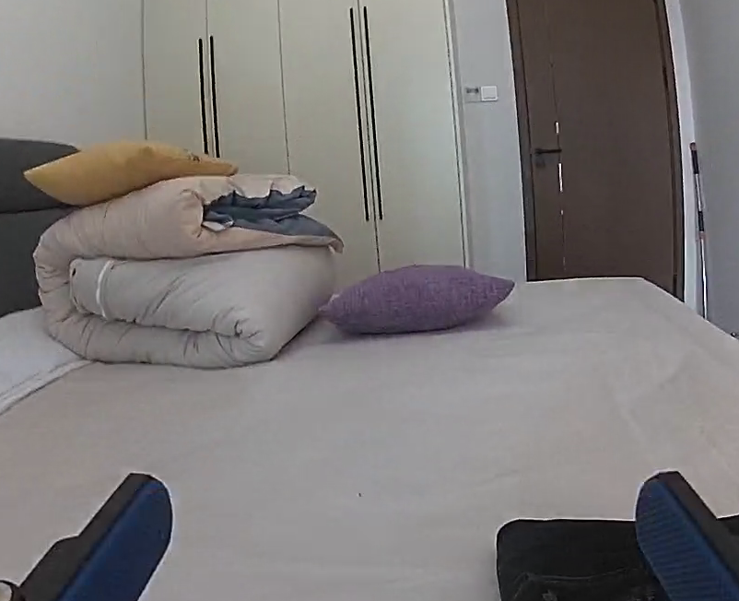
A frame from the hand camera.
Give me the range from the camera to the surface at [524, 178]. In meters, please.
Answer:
2.59
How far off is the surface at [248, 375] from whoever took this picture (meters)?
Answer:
1.01
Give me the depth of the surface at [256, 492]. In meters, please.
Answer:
0.60
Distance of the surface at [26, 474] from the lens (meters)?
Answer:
0.66
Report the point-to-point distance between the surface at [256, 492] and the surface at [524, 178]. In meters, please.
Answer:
2.31
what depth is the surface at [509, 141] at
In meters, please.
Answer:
2.55
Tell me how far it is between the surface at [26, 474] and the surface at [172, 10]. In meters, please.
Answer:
2.31
